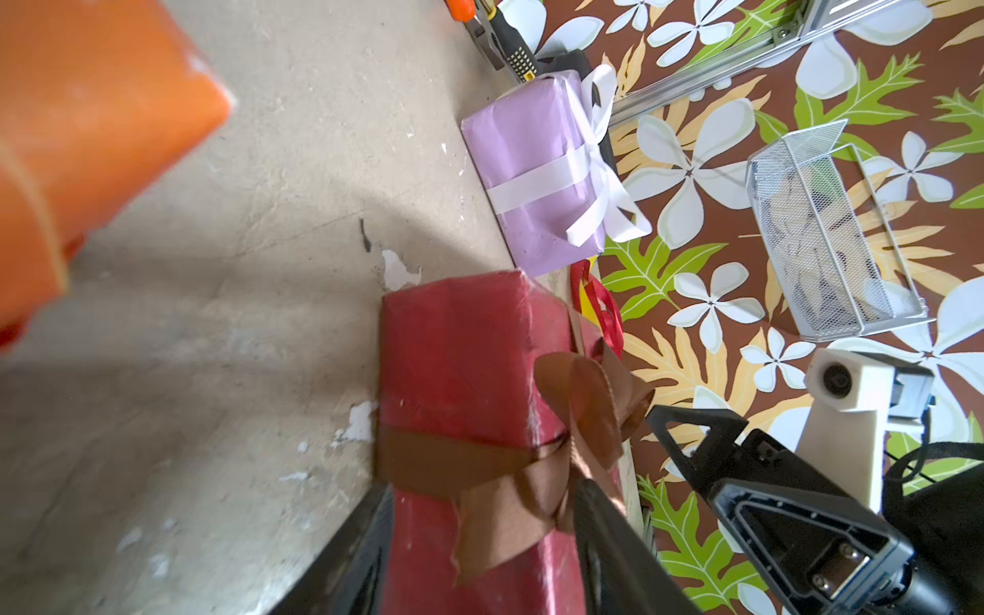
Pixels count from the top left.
### Flicking between left and right images of a stereo camera here, which would appear to jump less: the brown satin ribbon at (510,488) or the white bow at (565,171)?
the white bow

### Advising a photographer using on-camera flash on two matching objects: which risks being underexposed, the brown satin ribbon at (510,488) or the white bow at (565,171)?
the white bow

